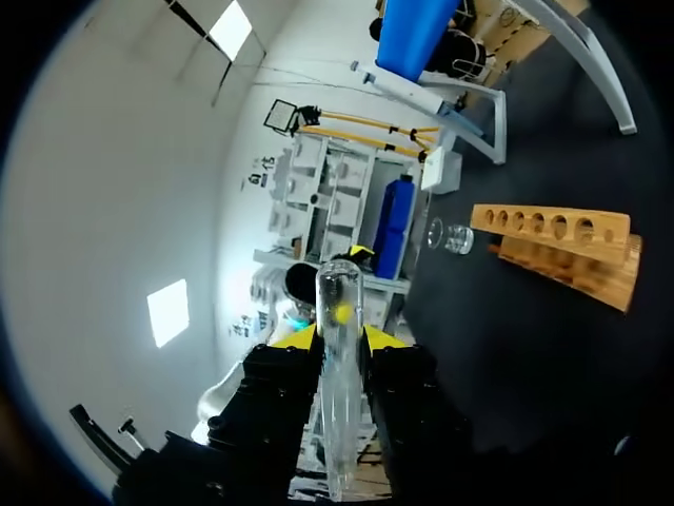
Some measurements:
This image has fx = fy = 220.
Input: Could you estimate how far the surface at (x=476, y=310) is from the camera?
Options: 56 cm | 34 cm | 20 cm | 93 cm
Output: 34 cm
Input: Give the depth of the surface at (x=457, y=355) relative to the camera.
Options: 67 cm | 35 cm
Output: 35 cm
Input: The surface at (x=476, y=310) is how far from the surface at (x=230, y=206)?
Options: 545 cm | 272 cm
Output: 272 cm
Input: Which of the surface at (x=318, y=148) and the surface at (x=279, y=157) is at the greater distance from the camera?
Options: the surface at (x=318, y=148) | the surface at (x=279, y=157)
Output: the surface at (x=279, y=157)
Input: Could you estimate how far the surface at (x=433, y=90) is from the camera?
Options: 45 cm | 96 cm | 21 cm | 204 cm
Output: 204 cm
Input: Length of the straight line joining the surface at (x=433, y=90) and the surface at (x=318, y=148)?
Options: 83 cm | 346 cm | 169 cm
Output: 169 cm
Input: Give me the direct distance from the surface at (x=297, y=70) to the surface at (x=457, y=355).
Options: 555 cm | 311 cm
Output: 311 cm
